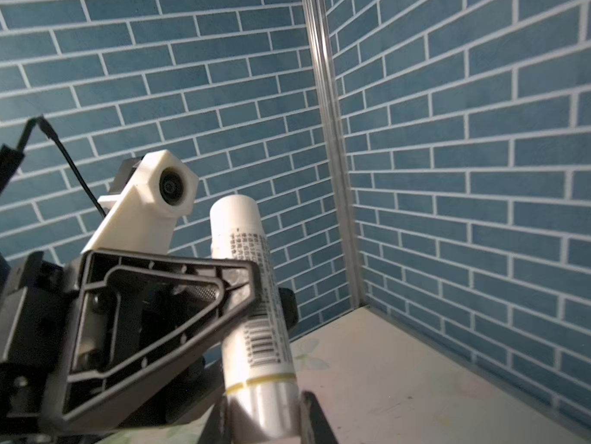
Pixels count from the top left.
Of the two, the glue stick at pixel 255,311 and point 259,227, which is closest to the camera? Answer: the glue stick at pixel 255,311
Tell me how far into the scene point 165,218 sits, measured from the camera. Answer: ~17.9 cm
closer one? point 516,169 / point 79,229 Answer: point 516,169
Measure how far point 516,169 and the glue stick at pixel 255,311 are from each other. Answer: ~48.2 cm
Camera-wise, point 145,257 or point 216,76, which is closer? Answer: point 145,257
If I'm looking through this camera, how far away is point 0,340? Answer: ~9.3 cm
